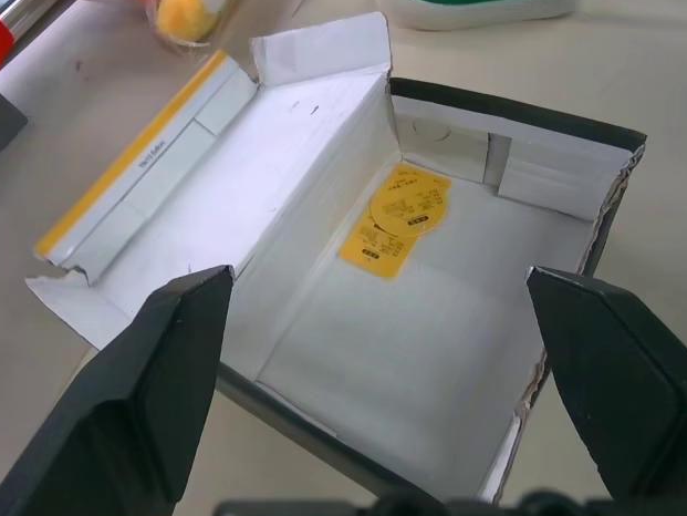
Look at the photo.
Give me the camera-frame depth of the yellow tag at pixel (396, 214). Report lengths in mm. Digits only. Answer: 261
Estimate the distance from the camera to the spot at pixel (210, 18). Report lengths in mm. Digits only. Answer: 352
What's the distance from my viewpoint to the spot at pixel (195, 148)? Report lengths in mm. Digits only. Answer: 252
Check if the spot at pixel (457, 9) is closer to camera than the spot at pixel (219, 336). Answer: no
